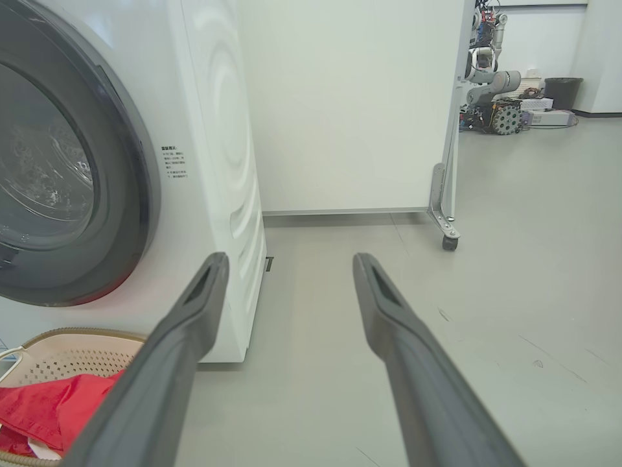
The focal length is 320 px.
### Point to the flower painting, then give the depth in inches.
Flower painting not found.

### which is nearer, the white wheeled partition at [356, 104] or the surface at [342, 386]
The surface at [342, 386].

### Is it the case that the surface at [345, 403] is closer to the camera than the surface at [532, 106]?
Yes.

